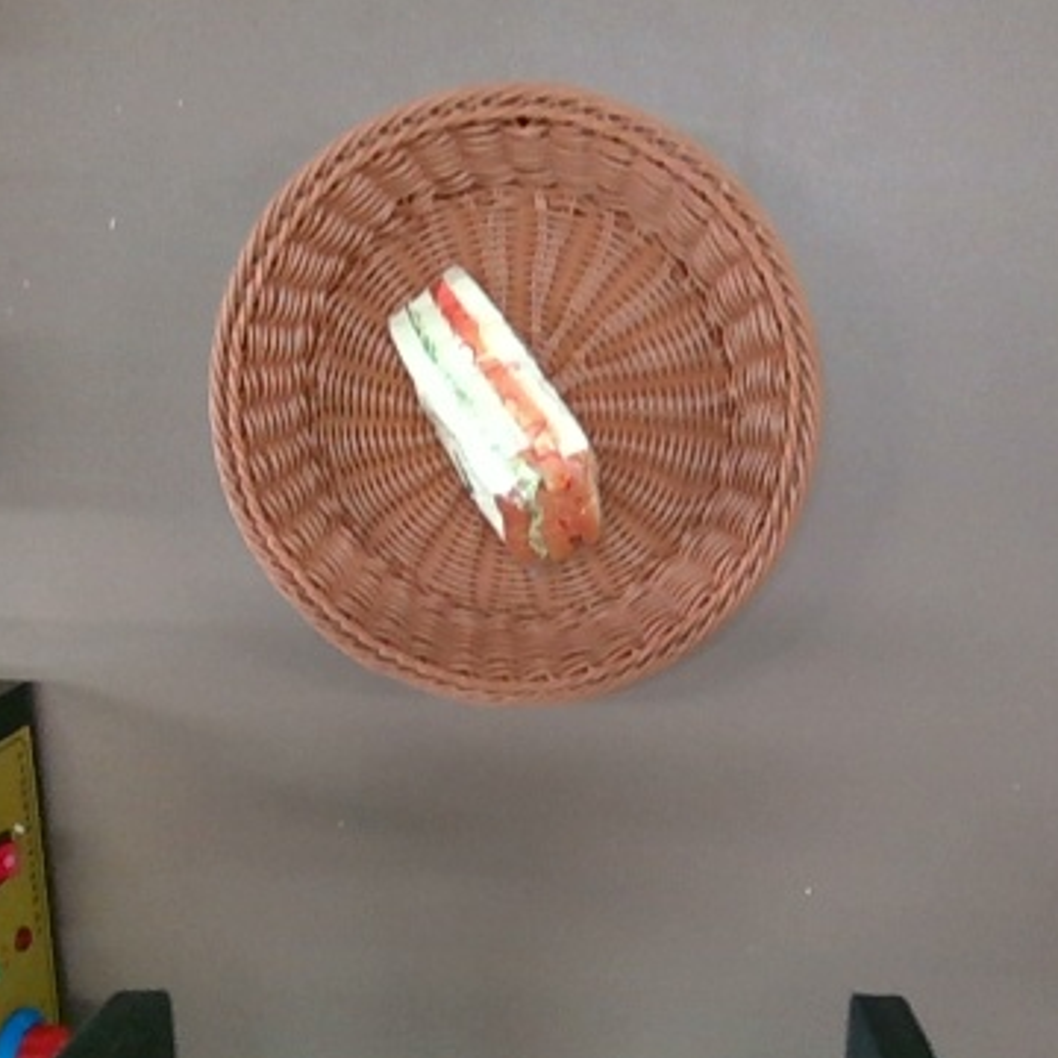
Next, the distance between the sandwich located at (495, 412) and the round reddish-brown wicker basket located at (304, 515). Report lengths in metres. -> 0.141 m
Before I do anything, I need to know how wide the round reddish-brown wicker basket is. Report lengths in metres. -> 0.292 m
